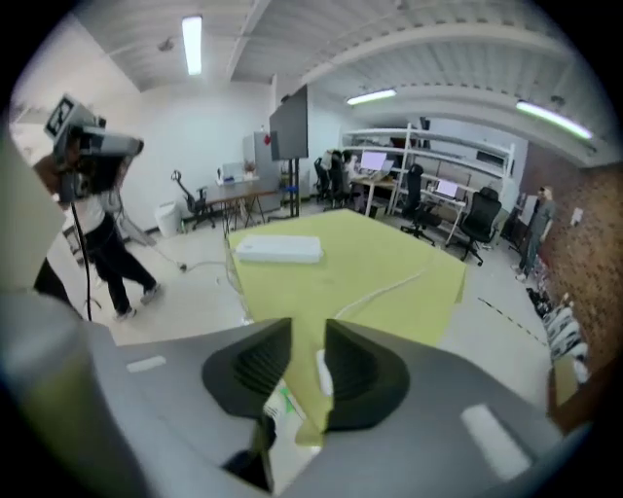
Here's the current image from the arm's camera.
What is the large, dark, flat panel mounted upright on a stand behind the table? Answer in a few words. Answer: A large display screen
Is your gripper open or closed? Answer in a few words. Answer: It's partly open
Any idea how far the spot at column 280, row 251 is from the spot at column 321, row 372? Answer: 26.2 centimeters.
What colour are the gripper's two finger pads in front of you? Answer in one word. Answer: Black
